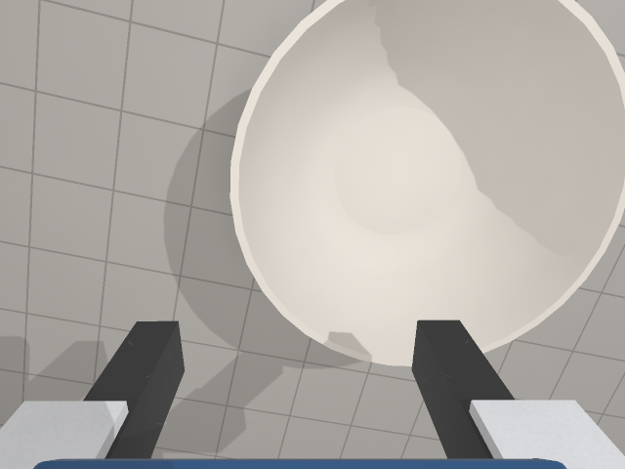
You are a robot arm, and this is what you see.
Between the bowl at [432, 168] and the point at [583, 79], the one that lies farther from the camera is the bowl at [432, 168].
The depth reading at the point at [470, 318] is 178 mm.
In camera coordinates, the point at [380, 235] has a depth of 197 mm.
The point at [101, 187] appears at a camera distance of 183 mm.
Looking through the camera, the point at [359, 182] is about 188 mm away.
